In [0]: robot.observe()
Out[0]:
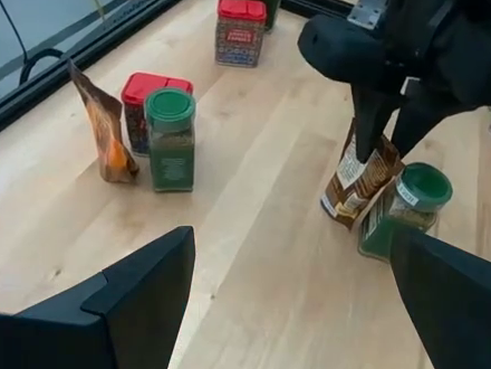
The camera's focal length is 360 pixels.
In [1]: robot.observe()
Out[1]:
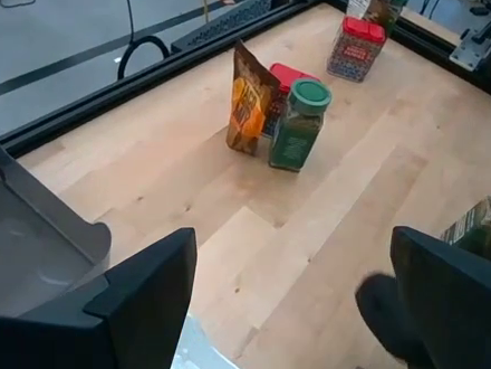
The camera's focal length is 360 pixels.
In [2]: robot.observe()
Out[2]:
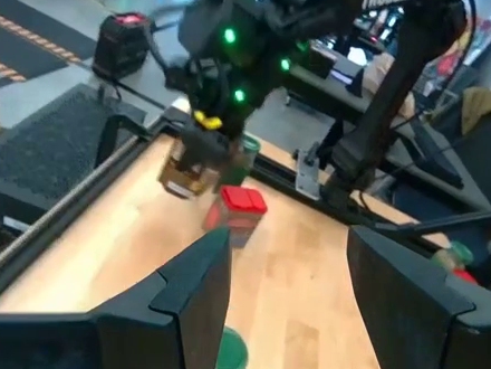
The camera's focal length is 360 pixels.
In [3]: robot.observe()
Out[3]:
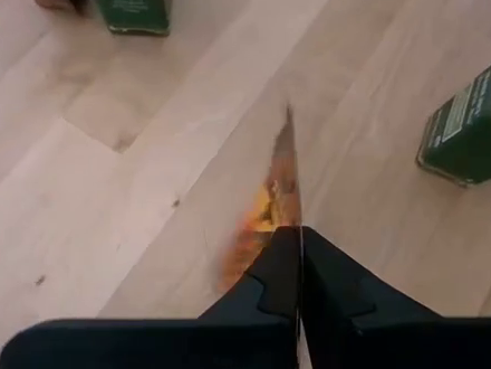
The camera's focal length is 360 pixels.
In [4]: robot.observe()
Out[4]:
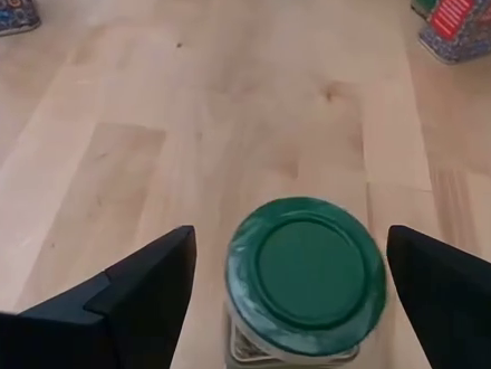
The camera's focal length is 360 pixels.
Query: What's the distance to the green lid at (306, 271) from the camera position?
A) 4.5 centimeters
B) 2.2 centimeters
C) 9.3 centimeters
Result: C
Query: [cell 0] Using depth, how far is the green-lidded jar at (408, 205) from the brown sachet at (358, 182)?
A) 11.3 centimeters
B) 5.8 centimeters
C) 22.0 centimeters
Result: B
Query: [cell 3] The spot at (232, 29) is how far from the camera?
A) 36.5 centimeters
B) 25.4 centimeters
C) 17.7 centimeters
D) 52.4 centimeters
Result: B
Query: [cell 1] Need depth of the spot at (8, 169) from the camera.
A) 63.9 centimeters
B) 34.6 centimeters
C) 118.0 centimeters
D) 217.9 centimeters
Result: B
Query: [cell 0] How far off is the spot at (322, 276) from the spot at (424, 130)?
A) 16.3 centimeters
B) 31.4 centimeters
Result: A
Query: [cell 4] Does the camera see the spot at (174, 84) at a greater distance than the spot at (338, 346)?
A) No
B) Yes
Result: B
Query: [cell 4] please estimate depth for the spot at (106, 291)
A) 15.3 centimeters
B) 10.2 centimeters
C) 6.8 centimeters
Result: C
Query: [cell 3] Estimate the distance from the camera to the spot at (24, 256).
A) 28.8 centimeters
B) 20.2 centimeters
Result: B
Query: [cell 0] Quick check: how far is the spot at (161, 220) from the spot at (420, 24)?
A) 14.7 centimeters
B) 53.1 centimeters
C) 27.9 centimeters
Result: C
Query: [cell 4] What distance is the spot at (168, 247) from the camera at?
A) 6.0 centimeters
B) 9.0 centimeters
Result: B
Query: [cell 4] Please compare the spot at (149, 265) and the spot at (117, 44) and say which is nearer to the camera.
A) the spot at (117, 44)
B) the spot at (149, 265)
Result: B
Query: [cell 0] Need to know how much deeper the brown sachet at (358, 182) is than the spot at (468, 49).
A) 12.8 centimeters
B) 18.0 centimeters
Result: A
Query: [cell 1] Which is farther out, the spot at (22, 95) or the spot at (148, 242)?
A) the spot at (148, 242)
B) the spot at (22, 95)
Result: B
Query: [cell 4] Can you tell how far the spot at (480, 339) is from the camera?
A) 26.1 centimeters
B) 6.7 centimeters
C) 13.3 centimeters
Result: B
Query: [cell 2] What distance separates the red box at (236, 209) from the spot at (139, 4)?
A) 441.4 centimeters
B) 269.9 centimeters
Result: A
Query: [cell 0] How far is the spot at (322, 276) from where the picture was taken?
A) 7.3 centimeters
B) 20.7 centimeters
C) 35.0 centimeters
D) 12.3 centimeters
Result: C
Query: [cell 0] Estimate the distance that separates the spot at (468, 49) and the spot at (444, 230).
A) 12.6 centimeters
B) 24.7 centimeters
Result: B
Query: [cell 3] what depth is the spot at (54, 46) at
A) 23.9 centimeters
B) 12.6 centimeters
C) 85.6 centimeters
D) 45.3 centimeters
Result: A
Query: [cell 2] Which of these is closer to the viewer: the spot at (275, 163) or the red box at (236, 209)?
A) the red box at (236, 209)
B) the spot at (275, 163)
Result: A
